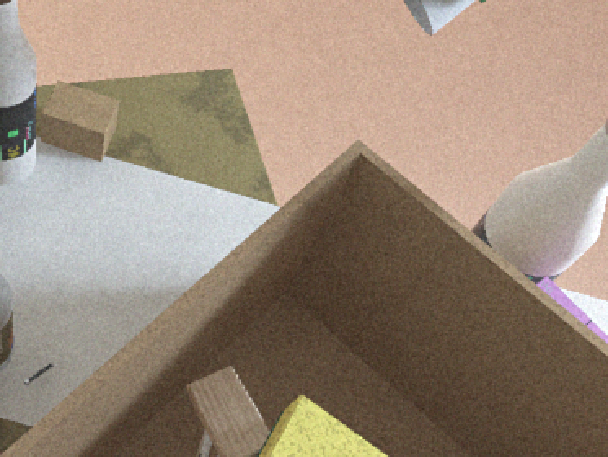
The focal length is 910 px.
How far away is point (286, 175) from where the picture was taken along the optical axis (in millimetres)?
1811

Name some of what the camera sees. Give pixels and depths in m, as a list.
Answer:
- block (229, 420): 0.606 m

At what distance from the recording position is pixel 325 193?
2.169 feet

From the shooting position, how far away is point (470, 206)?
1890mm

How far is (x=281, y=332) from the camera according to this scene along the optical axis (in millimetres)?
815

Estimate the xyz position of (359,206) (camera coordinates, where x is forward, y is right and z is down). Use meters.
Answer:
(0.697, 0.041, -0.016)

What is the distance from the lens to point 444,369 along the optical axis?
751 mm

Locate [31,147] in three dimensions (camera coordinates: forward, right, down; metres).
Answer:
(0.805, -0.244, -0.073)

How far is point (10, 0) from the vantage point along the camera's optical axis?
2.156 feet

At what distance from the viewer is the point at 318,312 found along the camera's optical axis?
822mm

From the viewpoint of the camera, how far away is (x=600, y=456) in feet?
2.263
